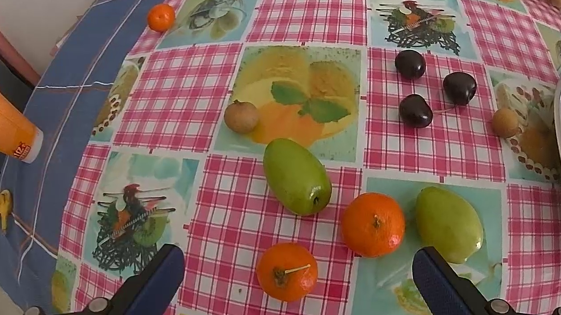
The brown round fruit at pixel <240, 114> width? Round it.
3 centimetres.
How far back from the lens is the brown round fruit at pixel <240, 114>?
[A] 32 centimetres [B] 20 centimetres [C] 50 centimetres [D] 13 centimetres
B
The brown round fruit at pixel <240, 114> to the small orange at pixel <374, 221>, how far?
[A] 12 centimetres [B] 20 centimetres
A
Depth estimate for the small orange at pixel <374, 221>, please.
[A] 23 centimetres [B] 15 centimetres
B
